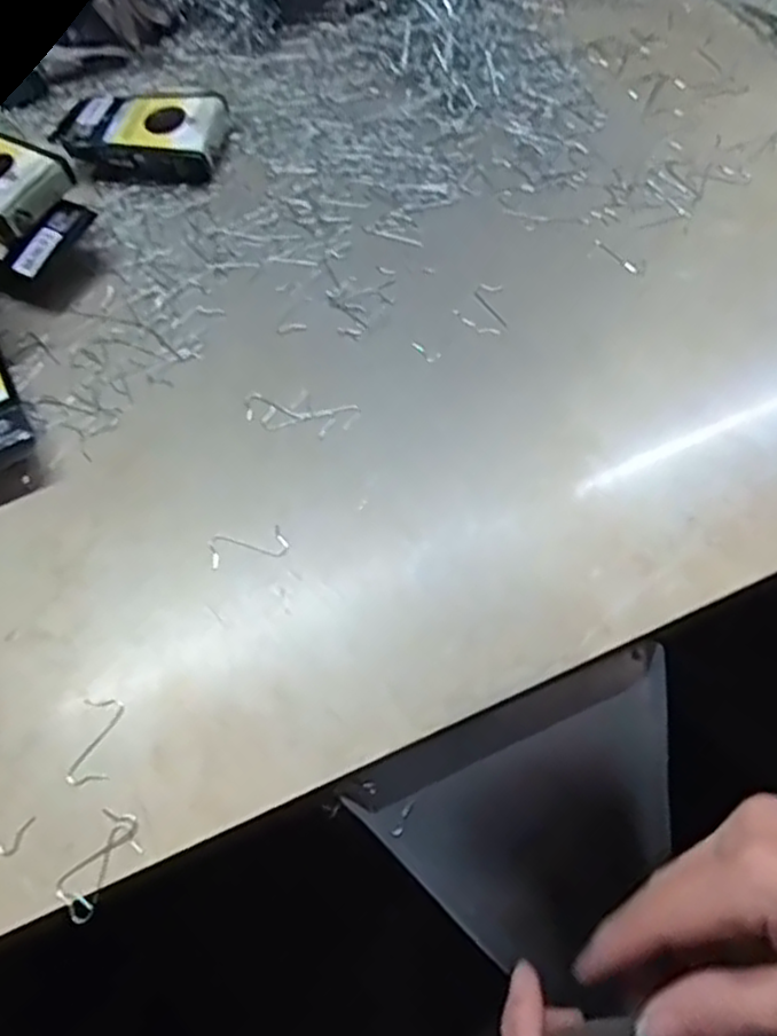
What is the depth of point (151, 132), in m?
0.48
